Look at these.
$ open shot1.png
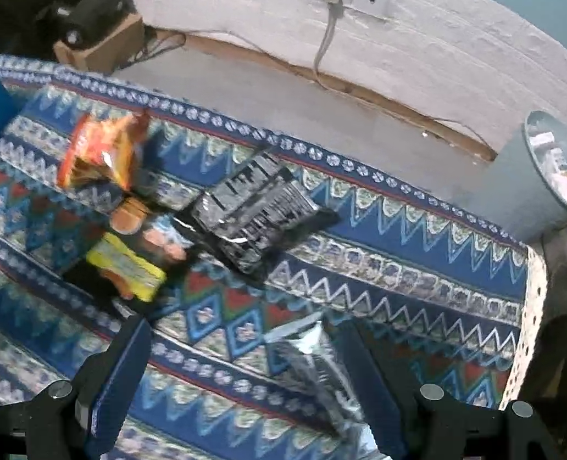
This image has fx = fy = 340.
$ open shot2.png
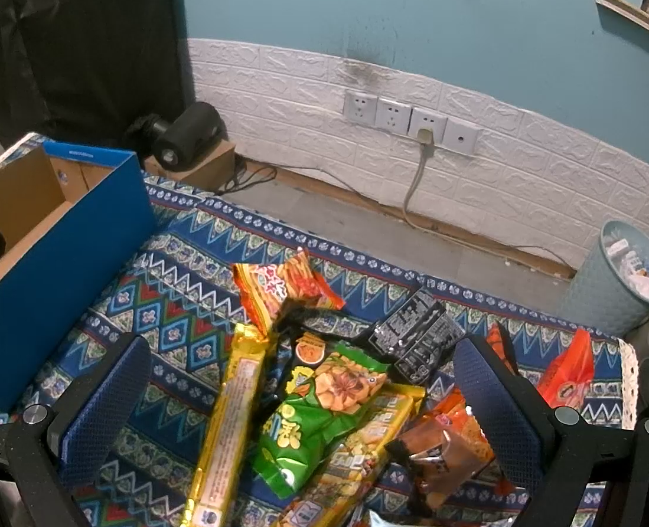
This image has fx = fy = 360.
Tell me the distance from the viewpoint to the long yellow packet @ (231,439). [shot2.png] 0.256 m.
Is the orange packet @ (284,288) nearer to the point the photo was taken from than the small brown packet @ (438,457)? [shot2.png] No
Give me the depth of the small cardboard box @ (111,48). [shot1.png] 0.763 m from the camera.
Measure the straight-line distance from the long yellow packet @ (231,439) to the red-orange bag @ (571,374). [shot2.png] That's roughly 0.298 m.
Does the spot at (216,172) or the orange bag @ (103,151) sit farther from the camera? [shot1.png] The spot at (216,172) is further away.
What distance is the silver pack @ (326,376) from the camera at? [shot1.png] Roughly 0.234 m.
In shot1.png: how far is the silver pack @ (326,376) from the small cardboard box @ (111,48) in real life They're about 0.962 m apart.
